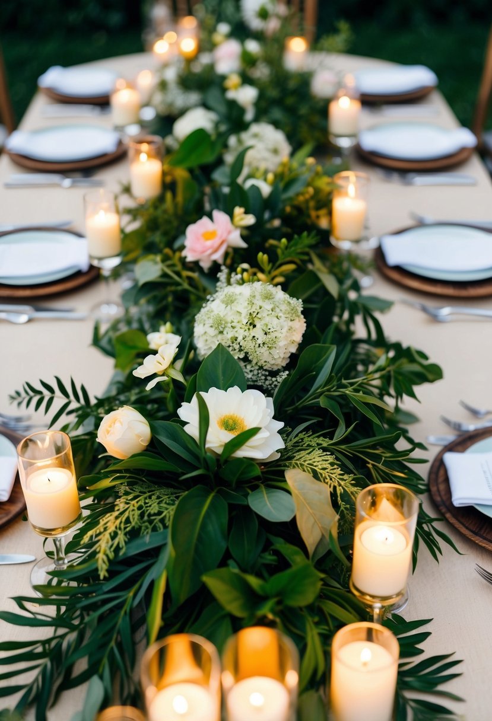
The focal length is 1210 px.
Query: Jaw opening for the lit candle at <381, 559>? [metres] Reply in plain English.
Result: Roughly 0.07 m.
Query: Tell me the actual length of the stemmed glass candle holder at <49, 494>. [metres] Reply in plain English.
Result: About 0.19 m, I think.
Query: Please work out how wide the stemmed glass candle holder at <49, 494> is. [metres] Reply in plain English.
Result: 0.07 m
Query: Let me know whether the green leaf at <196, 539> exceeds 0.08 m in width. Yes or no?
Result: no
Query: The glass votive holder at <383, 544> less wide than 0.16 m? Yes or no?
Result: yes
